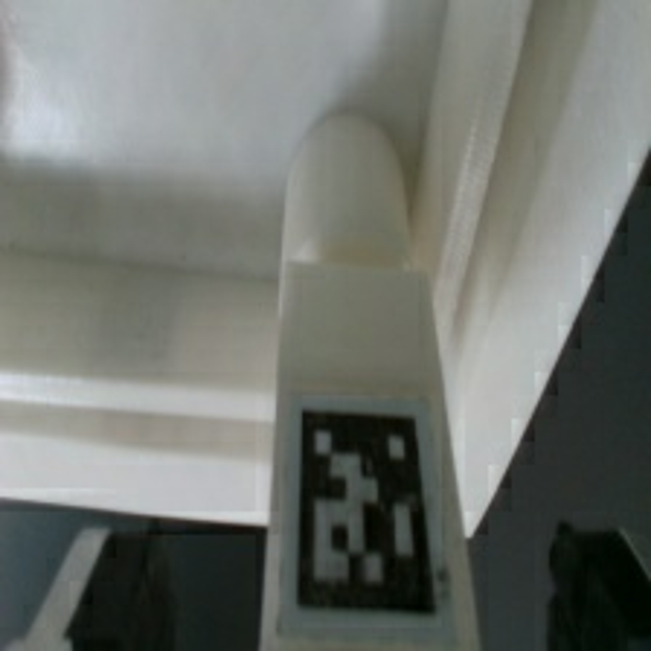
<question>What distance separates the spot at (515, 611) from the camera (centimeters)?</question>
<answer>25.2</answer>
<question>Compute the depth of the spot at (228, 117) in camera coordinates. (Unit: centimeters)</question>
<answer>12.0</answer>
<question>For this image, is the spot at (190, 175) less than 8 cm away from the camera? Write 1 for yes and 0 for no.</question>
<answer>0</answer>
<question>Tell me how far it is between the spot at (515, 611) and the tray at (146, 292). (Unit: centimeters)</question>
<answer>21.6</answer>
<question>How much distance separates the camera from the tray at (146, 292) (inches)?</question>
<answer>5.3</answer>
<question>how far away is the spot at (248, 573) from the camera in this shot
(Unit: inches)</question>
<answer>8.8</answer>
